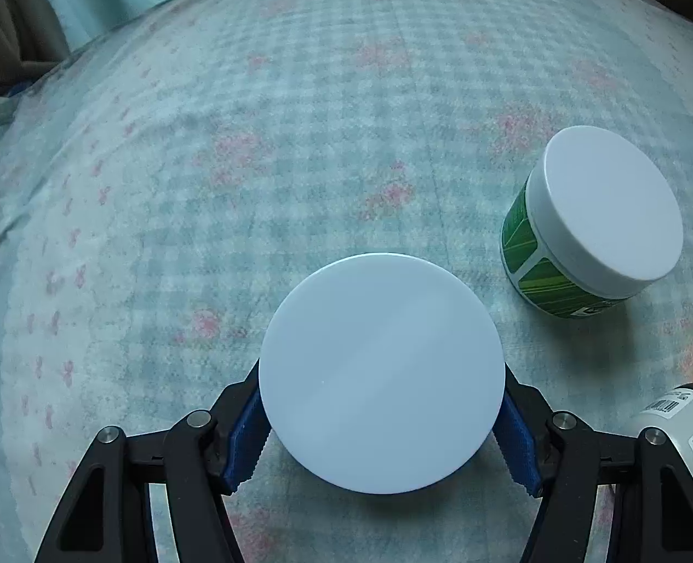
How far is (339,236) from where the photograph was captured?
149mm

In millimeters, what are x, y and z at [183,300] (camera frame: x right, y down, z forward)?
(-79, 10, 150)

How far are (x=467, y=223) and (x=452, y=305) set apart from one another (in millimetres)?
70

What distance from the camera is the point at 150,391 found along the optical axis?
0.137m

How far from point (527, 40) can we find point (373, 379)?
27.1cm

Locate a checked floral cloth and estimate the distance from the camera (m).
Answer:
(219, 179), 0.171 m

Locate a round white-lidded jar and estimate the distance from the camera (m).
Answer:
(382, 373), 0.084 m

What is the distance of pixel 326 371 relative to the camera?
8.6 centimetres

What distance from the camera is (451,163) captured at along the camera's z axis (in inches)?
6.10

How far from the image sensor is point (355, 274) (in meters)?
0.093

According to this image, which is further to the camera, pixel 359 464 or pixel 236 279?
pixel 236 279

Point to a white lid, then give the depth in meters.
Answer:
(591,231), 0.085 meters

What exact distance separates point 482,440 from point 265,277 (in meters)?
0.109

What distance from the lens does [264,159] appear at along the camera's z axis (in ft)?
0.561

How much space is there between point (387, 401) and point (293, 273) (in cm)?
8.0

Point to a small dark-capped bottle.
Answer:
[690, 434]

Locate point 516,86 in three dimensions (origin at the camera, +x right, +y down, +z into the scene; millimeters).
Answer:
(106, -125, 169)

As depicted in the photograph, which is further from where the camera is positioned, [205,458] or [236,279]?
[236,279]

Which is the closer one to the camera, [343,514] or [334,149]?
[343,514]

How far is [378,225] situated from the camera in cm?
14.9

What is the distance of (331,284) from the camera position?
92 mm
